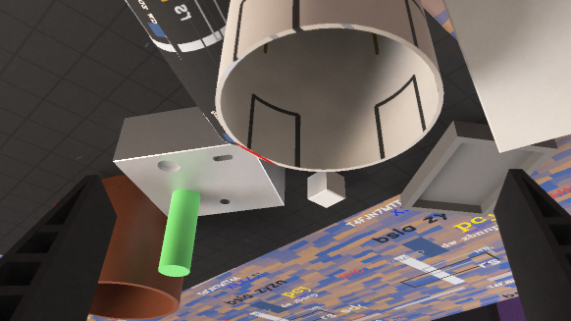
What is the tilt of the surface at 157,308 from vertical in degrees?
0
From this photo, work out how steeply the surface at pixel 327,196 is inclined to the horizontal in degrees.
1
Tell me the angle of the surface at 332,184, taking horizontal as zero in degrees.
90
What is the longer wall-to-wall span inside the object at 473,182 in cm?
10
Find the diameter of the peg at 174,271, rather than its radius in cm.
2
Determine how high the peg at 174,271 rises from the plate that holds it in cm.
6
